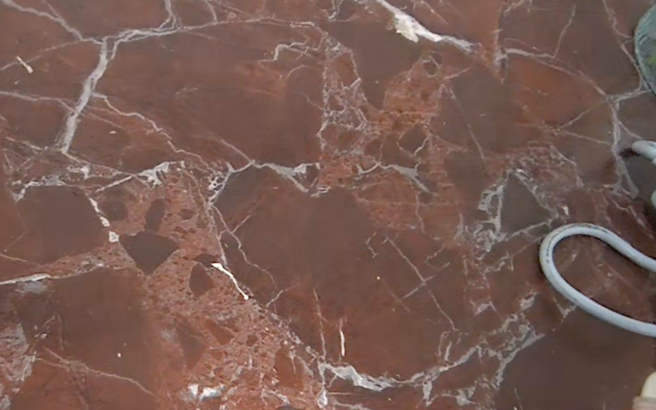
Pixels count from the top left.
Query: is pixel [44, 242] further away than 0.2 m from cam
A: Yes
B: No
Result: A: Yes
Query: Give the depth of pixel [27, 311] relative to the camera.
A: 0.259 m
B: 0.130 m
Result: A: 0.259 m
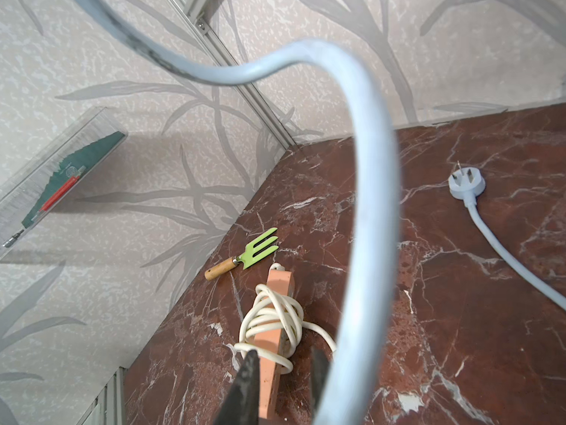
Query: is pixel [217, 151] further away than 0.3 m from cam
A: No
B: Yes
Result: B: Yes
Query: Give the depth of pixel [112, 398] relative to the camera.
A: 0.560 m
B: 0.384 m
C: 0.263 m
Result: A: 0.560 m
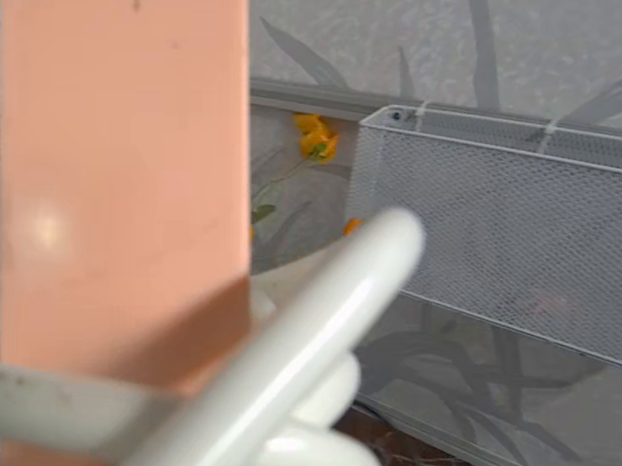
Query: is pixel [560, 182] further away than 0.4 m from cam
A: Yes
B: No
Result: A: Yes
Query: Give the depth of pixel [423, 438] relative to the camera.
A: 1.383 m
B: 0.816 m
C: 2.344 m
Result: B: 0.816 m
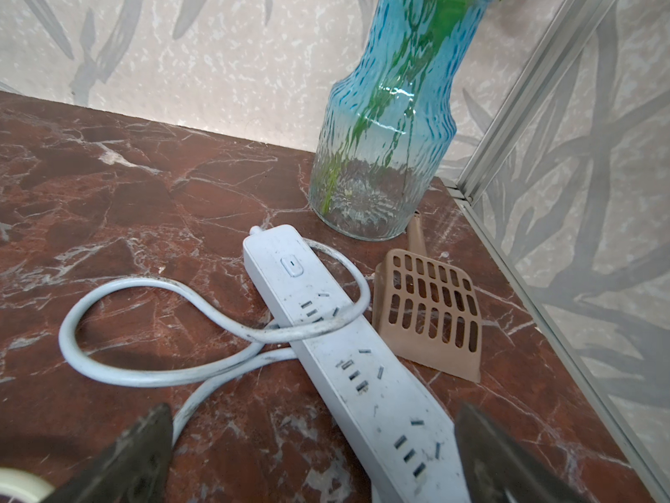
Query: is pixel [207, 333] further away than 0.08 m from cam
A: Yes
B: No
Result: A: Yes
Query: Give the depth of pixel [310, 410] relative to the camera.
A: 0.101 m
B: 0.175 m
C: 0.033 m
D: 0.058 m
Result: B: 0.175 m
